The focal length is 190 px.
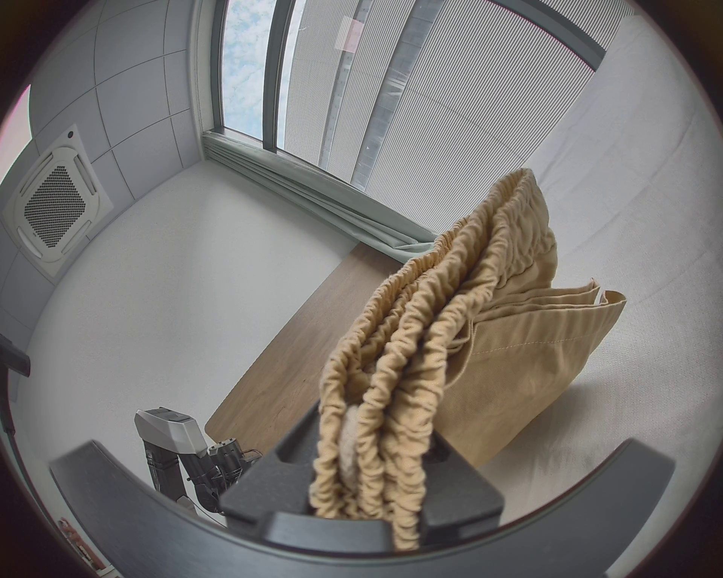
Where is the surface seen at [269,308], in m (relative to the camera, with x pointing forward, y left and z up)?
(1.031, 0.509, -0.102)

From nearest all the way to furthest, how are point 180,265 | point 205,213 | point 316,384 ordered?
point 316,384, point 180,265, point 205,213

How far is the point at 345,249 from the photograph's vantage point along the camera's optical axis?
1.34 meters

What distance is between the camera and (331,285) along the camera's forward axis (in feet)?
3.81

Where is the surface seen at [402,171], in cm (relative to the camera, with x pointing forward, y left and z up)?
(97.3, -23.2, 65.6)

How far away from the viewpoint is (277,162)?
1.21 meters

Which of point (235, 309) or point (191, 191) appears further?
point (191, 191)

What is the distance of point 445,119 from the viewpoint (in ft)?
2.24

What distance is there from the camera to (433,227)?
43.27 inches

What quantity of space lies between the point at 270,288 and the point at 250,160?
3.691ft

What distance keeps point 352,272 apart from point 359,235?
0.802ft

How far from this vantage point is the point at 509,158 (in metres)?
0.64

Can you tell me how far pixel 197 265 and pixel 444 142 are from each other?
1593 millimetres

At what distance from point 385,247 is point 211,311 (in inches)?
43.54

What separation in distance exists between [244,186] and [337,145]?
0.95 metres

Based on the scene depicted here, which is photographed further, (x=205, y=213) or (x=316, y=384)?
(x=205, y=213)

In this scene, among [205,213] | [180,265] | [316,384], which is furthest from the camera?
[205,213]

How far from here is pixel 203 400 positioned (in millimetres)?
707

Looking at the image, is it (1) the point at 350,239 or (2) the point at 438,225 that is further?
(1) the point at 350,239

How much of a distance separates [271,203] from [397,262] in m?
1.09

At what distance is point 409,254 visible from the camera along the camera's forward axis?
1.13m

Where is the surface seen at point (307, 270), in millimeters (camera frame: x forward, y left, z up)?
(1201, 333, 121)

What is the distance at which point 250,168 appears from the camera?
52.85 inches
